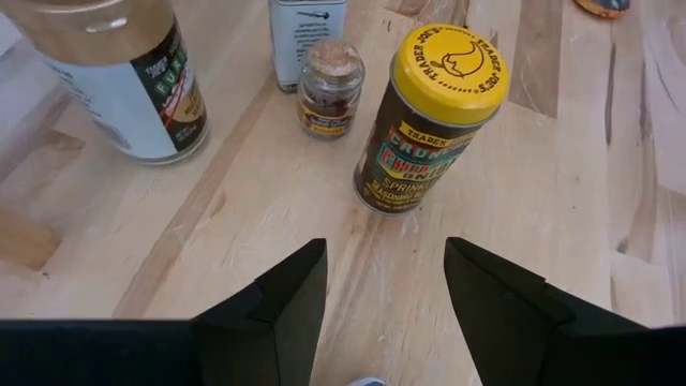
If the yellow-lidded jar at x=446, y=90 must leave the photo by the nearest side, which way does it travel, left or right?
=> Right
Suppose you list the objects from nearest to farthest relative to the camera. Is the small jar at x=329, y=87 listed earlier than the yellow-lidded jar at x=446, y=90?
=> No
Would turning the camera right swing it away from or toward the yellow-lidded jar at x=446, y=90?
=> Toward
